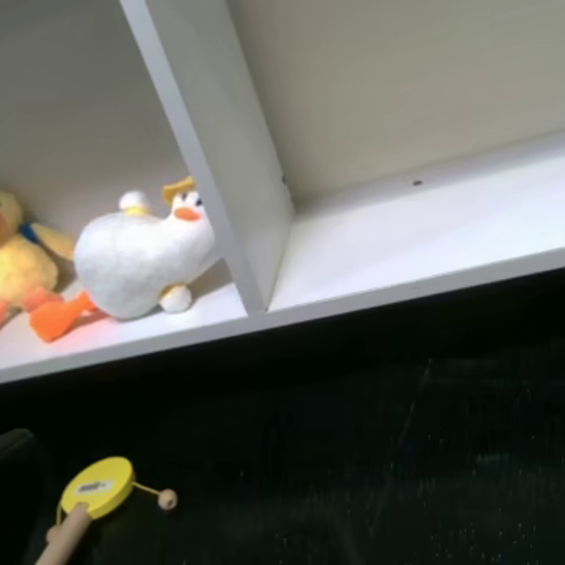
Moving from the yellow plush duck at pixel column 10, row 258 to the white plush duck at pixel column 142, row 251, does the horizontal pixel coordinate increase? yes
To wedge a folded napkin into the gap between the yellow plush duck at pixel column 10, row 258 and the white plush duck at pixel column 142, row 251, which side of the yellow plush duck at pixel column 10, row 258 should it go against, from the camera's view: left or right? right
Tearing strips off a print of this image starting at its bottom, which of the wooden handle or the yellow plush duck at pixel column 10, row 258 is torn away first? the wooden handle
